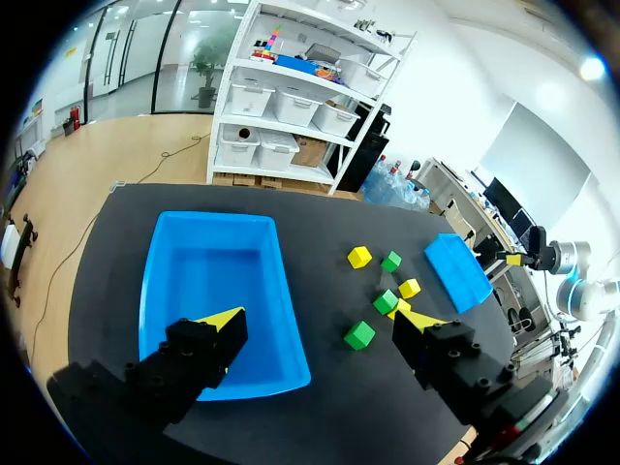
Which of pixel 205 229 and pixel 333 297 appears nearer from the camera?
pixel 205 229

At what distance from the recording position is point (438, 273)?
49.0 centimetres

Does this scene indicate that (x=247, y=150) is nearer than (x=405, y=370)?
No

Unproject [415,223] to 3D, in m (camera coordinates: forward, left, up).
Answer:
(0.642, -0.326, 0.046)

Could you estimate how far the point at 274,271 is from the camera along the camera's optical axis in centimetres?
25.2

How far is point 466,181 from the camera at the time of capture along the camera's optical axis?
95.34 inches

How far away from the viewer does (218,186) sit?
1.278 ft

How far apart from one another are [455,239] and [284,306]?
61.0 cm

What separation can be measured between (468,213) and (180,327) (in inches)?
127.45

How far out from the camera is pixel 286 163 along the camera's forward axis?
5.015 feet

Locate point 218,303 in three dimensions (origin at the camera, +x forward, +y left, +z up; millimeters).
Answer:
(243, 137, -91)

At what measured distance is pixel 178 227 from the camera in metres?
0.24

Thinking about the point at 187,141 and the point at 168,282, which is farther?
the point at 187,141

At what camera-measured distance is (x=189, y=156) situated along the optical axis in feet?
4.82

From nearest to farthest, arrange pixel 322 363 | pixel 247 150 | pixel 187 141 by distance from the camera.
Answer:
pixel 322 363, pixel 247 150, pixel 187 141

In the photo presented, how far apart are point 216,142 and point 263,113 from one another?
0.40m

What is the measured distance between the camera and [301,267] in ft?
1.13

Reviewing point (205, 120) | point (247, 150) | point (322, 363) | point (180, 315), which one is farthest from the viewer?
point (205, 120)

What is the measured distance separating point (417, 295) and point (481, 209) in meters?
2.13

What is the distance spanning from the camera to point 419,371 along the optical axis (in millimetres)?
68

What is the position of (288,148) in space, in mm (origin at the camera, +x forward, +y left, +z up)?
(1422, 236, 663)

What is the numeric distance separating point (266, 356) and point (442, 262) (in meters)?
0.49

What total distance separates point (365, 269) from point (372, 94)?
147.4 cm
